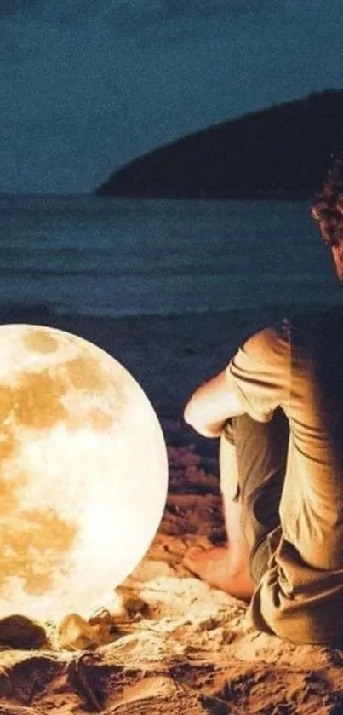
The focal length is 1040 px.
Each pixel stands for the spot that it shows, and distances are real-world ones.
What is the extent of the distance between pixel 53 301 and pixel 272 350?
43.8 ft

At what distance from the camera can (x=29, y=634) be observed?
12.5ft

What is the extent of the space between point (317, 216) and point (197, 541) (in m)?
2.32

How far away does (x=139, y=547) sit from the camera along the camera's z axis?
3869mm

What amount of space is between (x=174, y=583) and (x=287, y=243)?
31.6 metres

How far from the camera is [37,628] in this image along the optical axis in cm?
384

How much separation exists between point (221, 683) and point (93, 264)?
21.5 meters

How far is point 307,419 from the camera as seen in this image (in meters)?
3.29

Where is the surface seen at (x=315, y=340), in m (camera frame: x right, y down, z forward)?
(0.44, -0.05, 3.18)

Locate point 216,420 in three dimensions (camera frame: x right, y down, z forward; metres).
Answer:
(0.16, 0.23, 3.74)

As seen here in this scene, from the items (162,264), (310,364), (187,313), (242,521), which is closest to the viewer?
(310,364)

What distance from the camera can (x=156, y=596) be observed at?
441 centimetres

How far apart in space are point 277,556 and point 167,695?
59 cm

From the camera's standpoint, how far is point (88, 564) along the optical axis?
372 cm

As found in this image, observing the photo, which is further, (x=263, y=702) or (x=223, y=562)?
(x=223, y=562)

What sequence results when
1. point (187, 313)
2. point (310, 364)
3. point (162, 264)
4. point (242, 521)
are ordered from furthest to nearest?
point (162, 264) > point (187, 313) > point (242, 521) > point (310, 364)

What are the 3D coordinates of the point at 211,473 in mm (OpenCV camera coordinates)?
(249, 722, 6492)

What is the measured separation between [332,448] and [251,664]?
84 centimetres

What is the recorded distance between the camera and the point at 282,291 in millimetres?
19109

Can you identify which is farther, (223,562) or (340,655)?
(223,562)

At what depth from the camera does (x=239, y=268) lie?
24578 mm

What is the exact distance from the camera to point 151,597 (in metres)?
4.40
